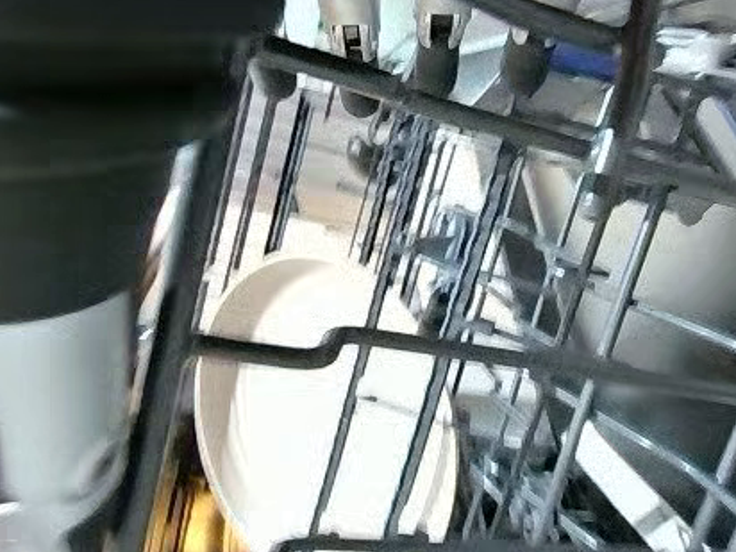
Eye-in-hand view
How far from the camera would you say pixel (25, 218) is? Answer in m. 0.057 m
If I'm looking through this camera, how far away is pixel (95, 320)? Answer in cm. 6.9 cm
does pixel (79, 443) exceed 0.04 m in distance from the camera yes
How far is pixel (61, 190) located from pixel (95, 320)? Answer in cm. 1.8 cm
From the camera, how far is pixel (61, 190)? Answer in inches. 2.3 in
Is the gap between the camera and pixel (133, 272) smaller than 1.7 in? no
